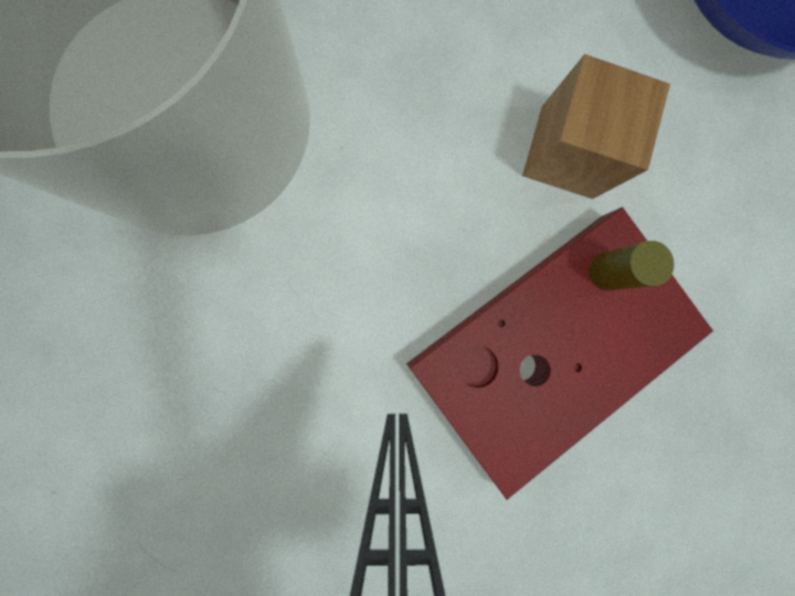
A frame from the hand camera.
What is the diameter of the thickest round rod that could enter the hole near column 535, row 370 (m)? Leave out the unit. 0.016
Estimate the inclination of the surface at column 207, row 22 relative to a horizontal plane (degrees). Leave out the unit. 0
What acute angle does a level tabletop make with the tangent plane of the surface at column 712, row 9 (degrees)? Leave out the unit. 60
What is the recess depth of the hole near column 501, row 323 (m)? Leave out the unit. 0.004
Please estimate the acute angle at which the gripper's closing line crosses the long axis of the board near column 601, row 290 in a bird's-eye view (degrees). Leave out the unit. 36
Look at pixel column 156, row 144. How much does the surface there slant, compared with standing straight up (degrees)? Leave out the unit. 0
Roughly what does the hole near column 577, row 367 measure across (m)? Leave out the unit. 0.005
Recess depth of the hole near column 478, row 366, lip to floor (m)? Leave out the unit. 0.005
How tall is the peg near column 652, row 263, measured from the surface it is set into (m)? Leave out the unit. 0.031
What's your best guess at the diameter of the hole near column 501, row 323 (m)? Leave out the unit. 0.004
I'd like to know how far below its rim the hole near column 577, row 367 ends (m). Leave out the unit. 0.003
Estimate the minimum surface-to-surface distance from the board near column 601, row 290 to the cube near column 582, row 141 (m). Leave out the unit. 0.010
